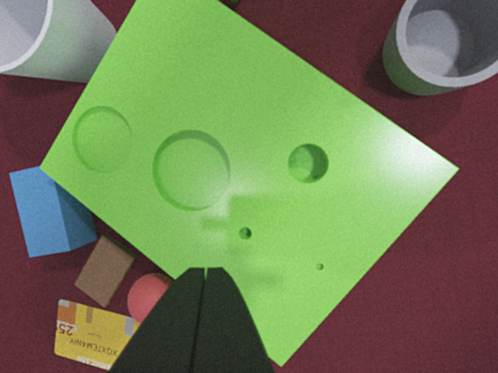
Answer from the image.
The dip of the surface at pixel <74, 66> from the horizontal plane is 82 deg.
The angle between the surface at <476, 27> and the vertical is 5 deg.
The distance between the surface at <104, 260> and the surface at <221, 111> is 6 inches.
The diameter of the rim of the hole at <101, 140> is 2 inches.
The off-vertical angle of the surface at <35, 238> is 90 deg.
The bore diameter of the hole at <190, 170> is 2 inches.
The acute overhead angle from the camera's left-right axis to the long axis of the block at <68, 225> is 79 deg.
